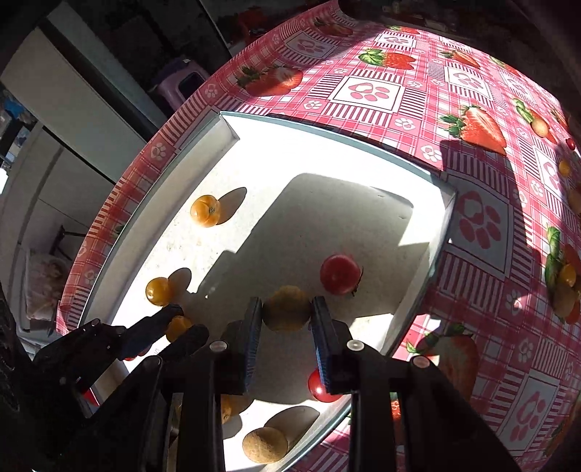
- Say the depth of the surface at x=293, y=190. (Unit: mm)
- About 161 mm.
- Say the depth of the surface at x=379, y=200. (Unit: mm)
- About 140 mm.
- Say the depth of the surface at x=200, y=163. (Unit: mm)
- About 193 mm.
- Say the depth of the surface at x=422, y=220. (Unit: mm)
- About 127 mm.
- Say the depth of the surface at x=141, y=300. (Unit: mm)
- About 167 mm.
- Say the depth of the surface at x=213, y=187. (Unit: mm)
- About 187 mm.
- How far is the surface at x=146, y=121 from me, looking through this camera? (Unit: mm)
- About 851 mm.
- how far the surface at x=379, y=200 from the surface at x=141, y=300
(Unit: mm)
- About 209 mm.
